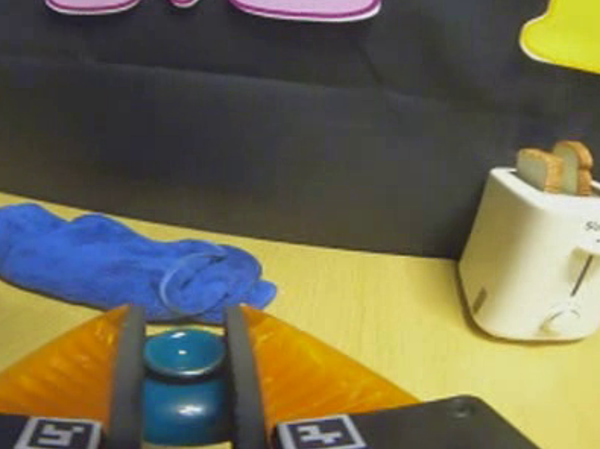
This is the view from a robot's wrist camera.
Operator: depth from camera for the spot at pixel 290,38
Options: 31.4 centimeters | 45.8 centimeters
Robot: 45.8 centimeters
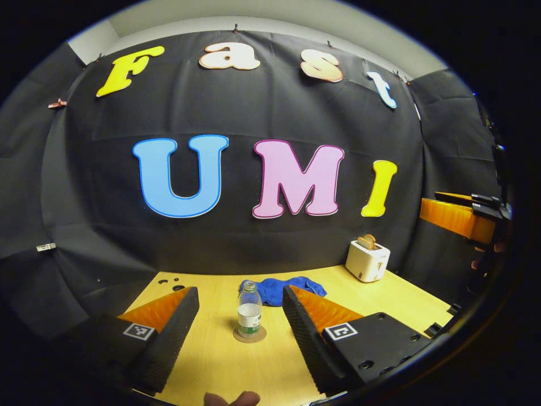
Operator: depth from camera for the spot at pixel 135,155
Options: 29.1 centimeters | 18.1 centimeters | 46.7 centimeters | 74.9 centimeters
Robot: 46.7 centimeters
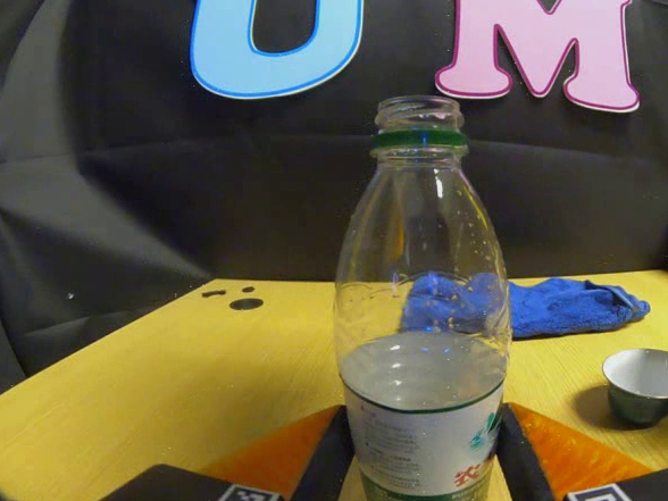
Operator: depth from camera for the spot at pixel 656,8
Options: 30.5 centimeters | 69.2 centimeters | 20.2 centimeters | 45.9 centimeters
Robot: 30.5 centimeters
